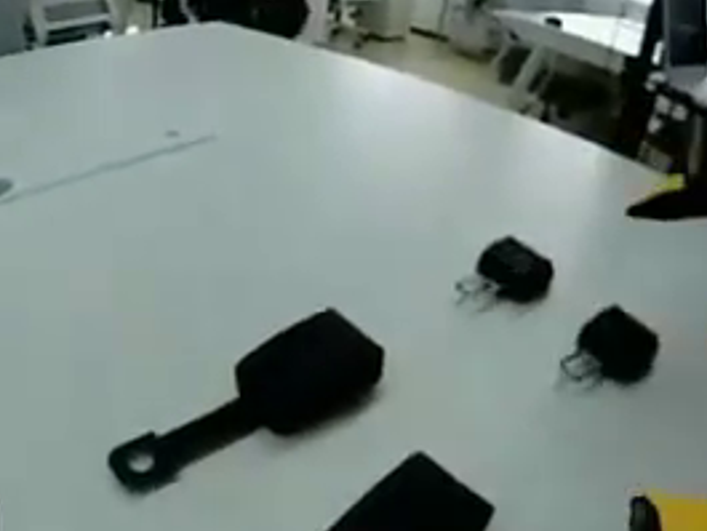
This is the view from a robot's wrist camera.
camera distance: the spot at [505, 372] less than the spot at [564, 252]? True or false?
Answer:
true
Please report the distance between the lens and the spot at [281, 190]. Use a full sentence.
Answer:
The depth of the spot at [281, 190] is 519 millimetres.
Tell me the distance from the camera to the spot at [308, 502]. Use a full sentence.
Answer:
The scene depth at the spot at [308, 502] is 259 millimetres.
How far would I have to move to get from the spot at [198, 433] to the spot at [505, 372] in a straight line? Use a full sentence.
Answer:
A straight line from the spot at [198, 433] to the spot at [505, 372] would be 193 millimetres long.
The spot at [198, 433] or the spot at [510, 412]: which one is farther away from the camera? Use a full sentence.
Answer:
Between the spot at [198, 433] and the spot at [510, 412], the greater distance from the camera belongs to the spot at [510, 412].
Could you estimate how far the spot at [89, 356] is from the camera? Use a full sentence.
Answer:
The estimated depth of the spot at [89, 356] from the camera is 316 millimetres.
